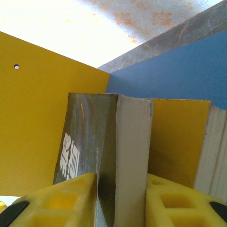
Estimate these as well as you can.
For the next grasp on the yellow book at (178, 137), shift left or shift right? right
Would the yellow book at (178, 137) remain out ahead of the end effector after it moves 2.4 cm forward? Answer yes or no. No
